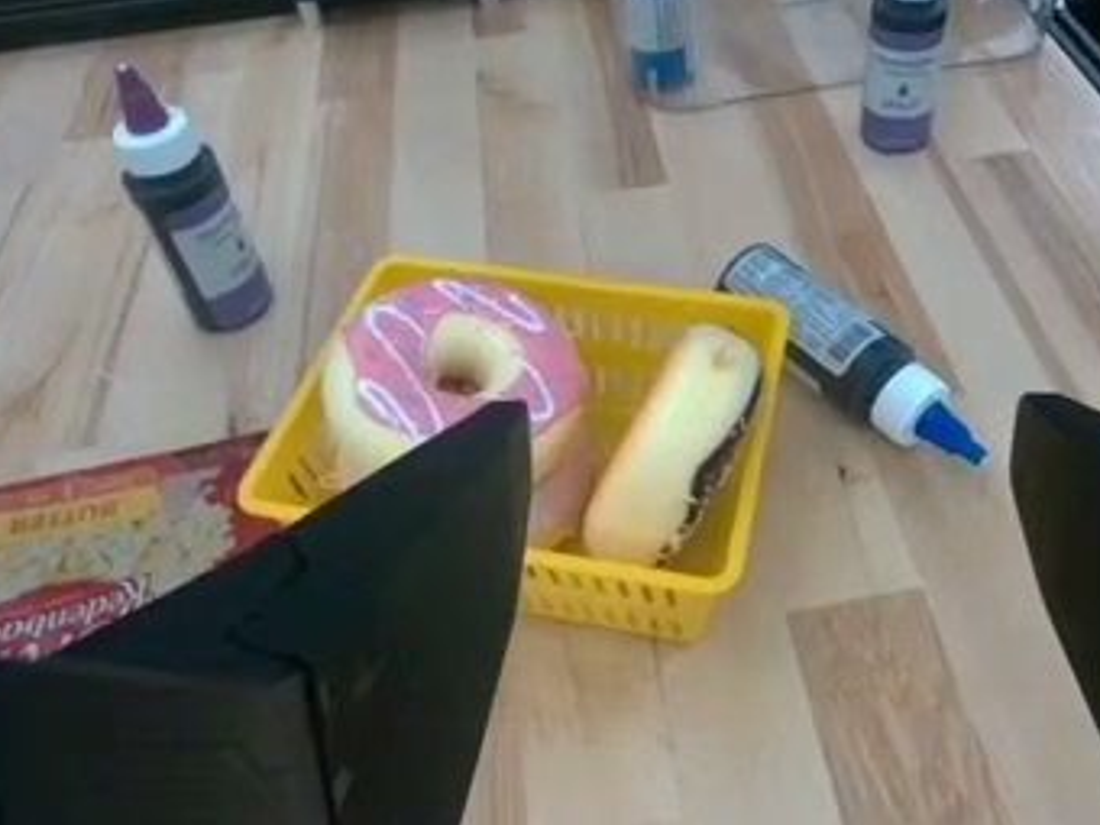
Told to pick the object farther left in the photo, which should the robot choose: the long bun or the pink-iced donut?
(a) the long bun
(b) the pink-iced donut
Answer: b
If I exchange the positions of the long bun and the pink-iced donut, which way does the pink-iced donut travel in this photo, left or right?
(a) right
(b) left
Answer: a
